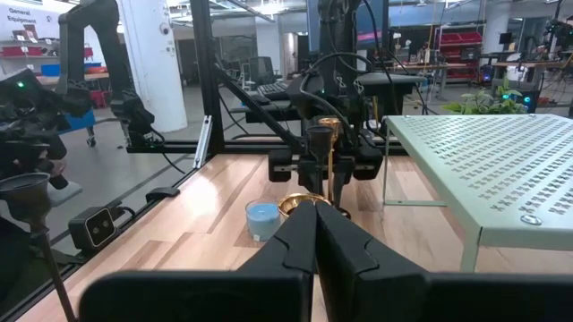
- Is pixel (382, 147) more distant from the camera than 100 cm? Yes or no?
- No
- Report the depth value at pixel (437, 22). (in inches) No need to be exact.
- Depth: 145 in.
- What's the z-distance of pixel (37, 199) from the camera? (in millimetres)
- Depth: 216 mm.
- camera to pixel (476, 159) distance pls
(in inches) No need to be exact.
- Its depth is about 10 in.
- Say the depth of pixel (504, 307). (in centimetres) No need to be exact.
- 4 cm.
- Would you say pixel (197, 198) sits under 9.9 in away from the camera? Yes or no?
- No
